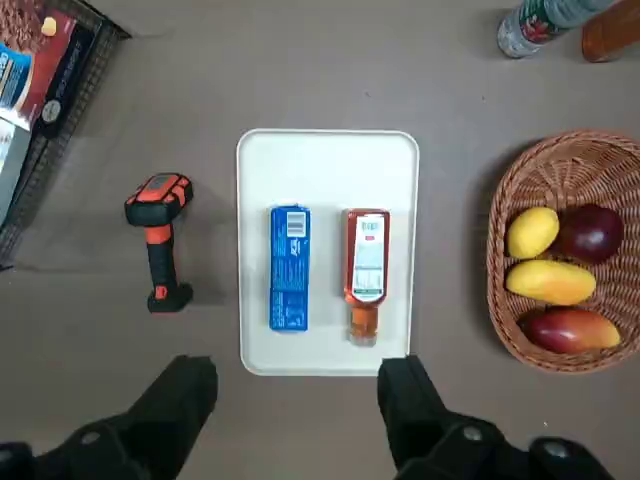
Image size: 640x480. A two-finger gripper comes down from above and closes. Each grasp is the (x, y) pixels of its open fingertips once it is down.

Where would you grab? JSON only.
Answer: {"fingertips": [[337, 281], [391, 281]]}

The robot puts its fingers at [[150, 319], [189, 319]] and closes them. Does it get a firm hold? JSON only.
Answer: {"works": false, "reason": "misses"}

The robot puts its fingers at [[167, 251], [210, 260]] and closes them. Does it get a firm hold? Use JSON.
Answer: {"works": false, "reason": "finger_hits_object"}

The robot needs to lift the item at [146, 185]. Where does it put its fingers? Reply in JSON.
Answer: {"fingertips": [[138, 235], [186, 245]]}

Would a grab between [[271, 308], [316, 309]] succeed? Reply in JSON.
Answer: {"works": false, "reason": "off_balance"}

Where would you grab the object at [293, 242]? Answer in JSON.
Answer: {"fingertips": [[267, 265], [316, 266]]}

